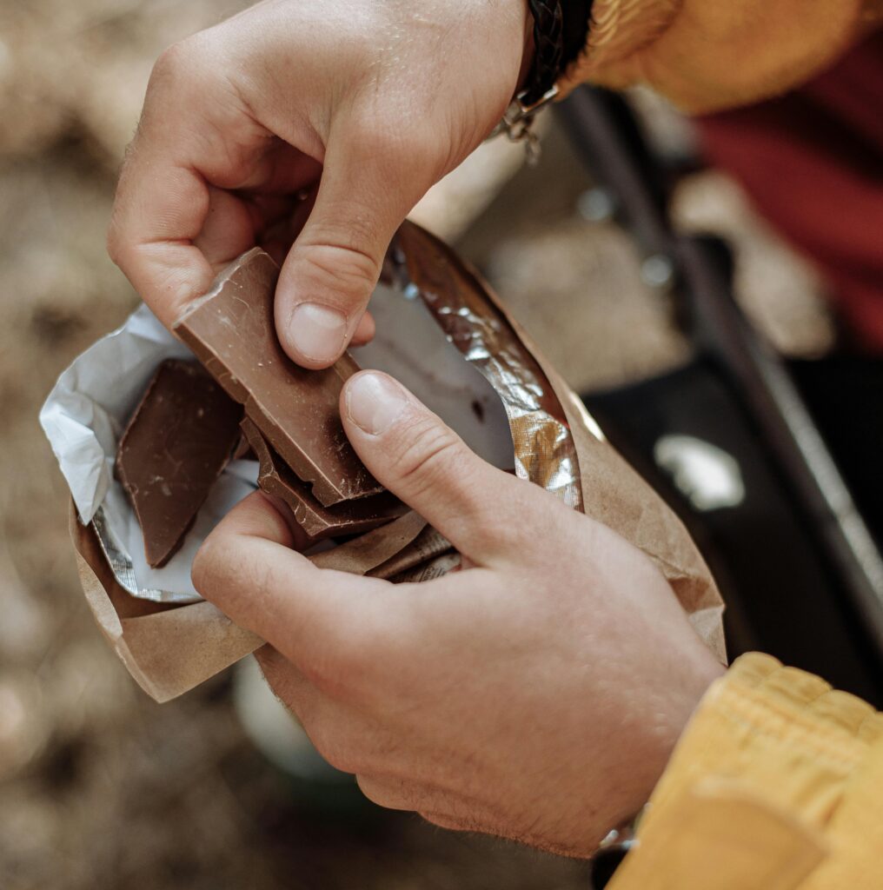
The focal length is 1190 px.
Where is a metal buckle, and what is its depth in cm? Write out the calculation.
Pixel: (524, 122)
Edge pixels: (527, 164), (555, 83)
Size in pixels = √((555 − 527)² + (164 − 83)²) = 86 px
Actual size ≈ 2.3 cm
Depth = focal length × actual size / size in pixels = 1190 × 2.3 / 86 = 31.8 cm
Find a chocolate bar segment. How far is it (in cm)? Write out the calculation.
Pixel: (276, 380)
Edge pixels: (215, 284), (353, 497)
Size in pixels = √((353 − 215)² + (497 − 284)²) = 254 px
Actual size ≈ 5.6 cm
Depth = focal length × actual size / size in pixels = 1190 × 5.6 / 254 = 26.2 cm
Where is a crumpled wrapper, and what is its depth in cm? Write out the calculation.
Pixel: (441, 372)
Edge pixels: (73, 511), (596, 425)
Size in pixels = √((596 − 73)² + (511 − 425)²) = 530 px
Actual size ≈ 12.5 cm
Depth = focal length × actual size / size in pixels = 1190 × 12.5 / 530 = 28.1 cm
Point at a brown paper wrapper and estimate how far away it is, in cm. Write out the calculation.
Pixel: (408, 539)
Edge pixels: (102, 627), (595, 428)
Size in pixels = √((595 − 102)² + (627 − 428)²) = 532 px
Actual size ≈ 12.4 cm
Depth = focal length × actual size / size in pixels = 1190 × 12.4 / 532 = 27.7 cm
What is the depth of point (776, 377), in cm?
36.7
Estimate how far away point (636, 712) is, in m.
0.25
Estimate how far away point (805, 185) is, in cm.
37.1
